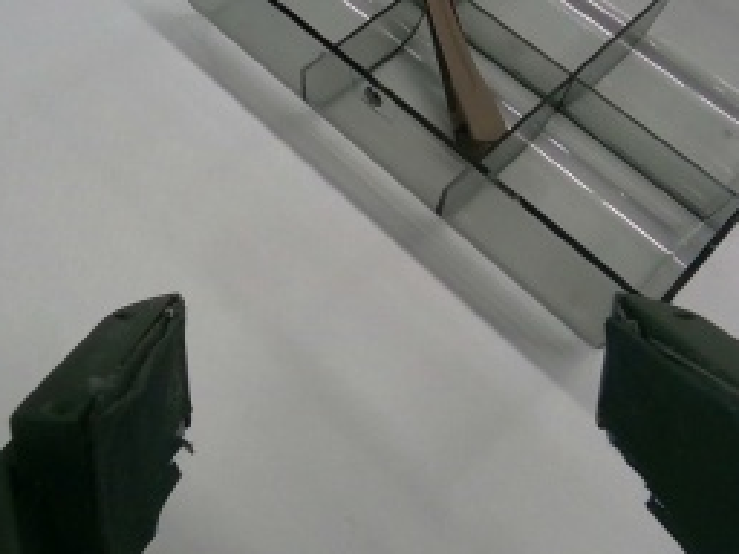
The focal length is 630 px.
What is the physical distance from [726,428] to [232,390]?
133 millimetres

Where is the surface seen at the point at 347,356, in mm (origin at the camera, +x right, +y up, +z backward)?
(-7, -23, -184)

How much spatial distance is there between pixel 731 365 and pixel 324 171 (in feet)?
0.497

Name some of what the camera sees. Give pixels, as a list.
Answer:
- clear divided tray (656,249)

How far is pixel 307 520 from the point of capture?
16.5 cm

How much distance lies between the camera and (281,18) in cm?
18.0

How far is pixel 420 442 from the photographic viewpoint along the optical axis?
175mm

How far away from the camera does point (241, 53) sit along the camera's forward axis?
0.744 feet

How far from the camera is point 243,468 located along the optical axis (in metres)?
0.169

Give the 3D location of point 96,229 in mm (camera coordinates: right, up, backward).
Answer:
(-86, 15, -195)

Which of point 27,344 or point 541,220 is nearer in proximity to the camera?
point 541,220

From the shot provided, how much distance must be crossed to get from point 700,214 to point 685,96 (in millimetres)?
57

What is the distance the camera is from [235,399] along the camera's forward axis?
17.6 centimetres

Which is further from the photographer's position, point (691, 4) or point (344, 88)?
point (691, 4)

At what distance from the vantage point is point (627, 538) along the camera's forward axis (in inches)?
6.66

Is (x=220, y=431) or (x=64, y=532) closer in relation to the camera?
(x=64, y=532)

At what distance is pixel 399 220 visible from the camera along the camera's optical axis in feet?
0.667

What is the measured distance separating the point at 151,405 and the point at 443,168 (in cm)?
11.4
